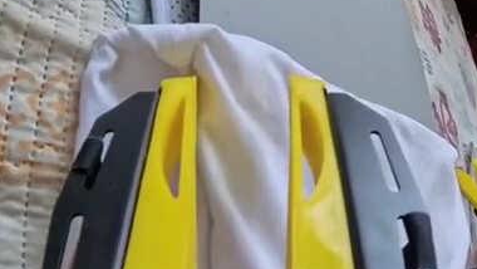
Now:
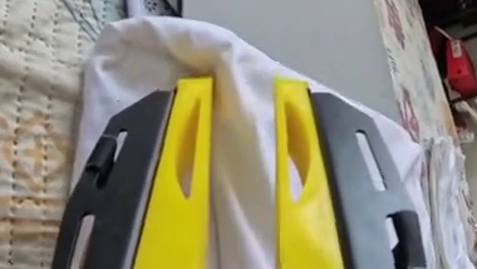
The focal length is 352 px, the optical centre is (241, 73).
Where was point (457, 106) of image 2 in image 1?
out of view
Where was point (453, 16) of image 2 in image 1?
out of view
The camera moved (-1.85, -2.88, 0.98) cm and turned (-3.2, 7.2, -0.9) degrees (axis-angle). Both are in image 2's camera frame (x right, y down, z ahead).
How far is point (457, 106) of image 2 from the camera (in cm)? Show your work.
Same point in image 1: out of view, so can't triangulate
Depth by eye ≈ 186.9 cm
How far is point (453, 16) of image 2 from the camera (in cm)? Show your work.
Same point in image 1: out of view, so can't triangulate
Depth by eye ≈ 197.1 cm
